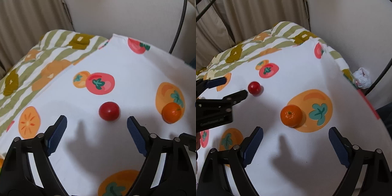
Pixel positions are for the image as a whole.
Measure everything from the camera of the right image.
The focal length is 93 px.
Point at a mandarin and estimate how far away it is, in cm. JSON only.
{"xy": [291, 116], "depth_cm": 14.1}
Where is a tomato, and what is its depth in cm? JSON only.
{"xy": [254, 88], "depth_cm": 19.0}
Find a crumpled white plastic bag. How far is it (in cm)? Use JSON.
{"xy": [363, 77], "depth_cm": 48.2}
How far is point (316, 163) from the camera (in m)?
0.125
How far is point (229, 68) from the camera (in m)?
0.630
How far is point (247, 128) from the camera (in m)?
0.171
